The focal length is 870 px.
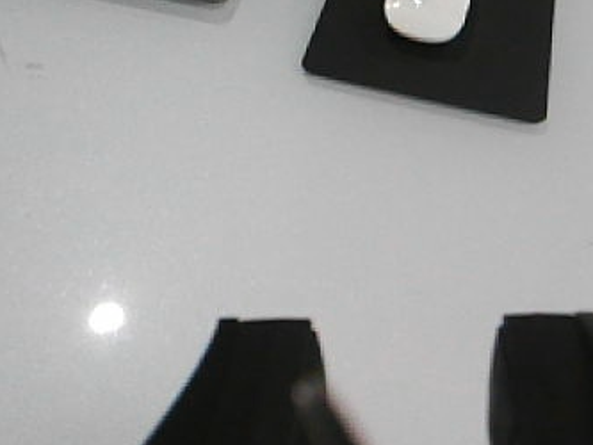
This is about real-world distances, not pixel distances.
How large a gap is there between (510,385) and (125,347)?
1.161 ft

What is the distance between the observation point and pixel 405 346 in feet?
1.46

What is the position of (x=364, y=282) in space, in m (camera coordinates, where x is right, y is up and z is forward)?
(0.036, -0.031, 0.466)

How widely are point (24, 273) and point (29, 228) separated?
28 millimetres

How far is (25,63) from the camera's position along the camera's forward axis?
54.7cm

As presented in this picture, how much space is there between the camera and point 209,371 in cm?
10.1

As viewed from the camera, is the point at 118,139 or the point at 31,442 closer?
the point at 31,442

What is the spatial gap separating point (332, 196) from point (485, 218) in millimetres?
89

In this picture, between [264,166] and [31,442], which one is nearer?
[31,442]

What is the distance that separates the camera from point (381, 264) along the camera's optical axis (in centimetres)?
47.4

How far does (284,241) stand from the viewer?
479 millimetres

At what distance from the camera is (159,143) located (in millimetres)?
516

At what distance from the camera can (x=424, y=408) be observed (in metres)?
0.42

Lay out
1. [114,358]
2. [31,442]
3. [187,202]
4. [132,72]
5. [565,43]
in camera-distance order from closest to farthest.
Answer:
[31,442] → [114,358] → [187,202] → [132,72] → [565,43]

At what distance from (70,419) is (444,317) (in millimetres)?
184

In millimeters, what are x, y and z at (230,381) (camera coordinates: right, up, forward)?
(-7, -17, 99)

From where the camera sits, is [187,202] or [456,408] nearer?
[456,408]

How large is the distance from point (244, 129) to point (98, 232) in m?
0.11

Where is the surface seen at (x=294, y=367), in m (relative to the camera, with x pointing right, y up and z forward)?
(0.000, -0.016, 0.100)

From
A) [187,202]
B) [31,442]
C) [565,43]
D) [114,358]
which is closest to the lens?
[31,442]

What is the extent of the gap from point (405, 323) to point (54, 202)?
0.646 ft

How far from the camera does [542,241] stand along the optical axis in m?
0.49

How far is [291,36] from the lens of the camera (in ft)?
1.92
